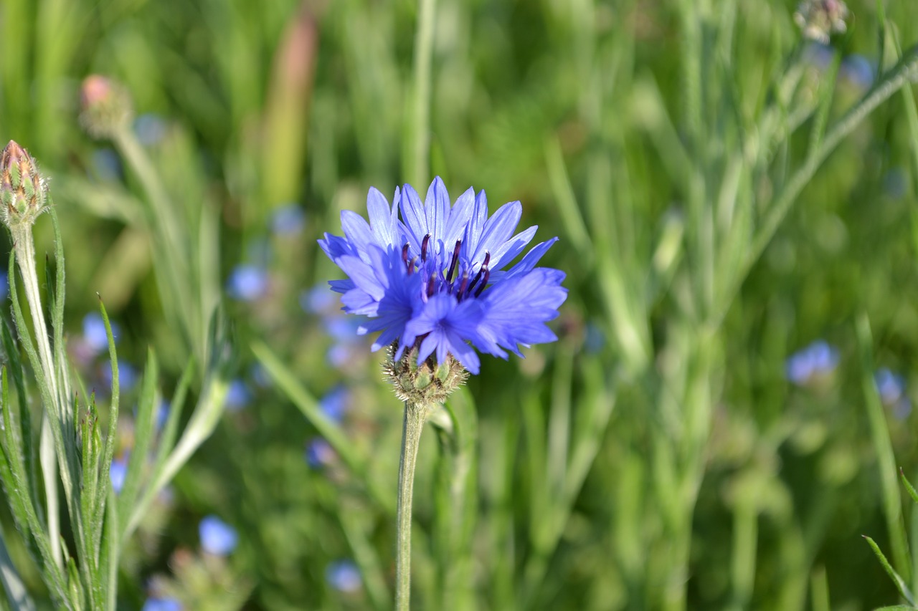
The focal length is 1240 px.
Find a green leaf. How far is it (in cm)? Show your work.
Location: (320, 421)
Edges: (254, 342), (394, 511)
Apparent size = √((394 − 254)² + (511 − 342)²) = 219 px
Actual size ≈ 4.0 cm
Depth = focal length × actual size ÷ apparent size = 1240 × 4.0 ÷ 219 = 22.6 cm
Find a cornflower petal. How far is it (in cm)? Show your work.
Location: (437, 209)
Edges: (435, 244), (438, 176)
Apparent size = √((438 − 435)² + (244 − 176)²) = 68 px
Actual size ≈ 1.1 cm
Depth = focal length × actual size ÷ apparent size = 1240 × 1.1 ÷ 68 = 20.1 cm
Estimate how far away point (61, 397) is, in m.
0.187
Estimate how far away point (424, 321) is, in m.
0.169
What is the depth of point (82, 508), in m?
0.187
